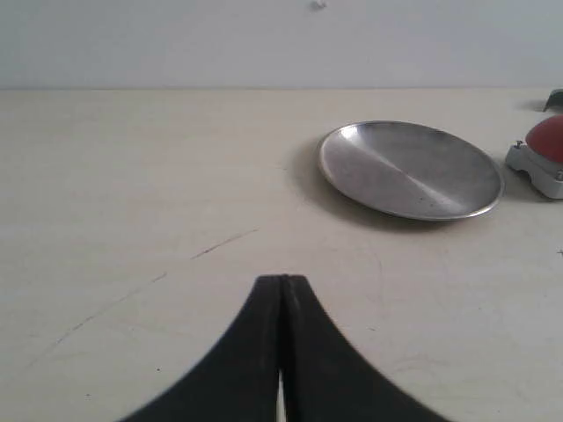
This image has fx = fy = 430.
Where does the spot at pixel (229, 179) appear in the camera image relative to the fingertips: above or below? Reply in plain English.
In the camera image, the spot at pixel (229, 179) is above the fingertips.
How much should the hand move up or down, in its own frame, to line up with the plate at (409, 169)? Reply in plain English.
For the arm to point straight at the plate at (409, 169), its up/down shift in the gripper frame is 7.8 cm down.
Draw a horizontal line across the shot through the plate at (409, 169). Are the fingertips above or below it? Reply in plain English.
The fingertips appear below the plate at (409, 169) in the shot.
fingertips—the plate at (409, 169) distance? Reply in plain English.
Measured from the fingertips, the plate at (409, 169) is 40.7 cm away.
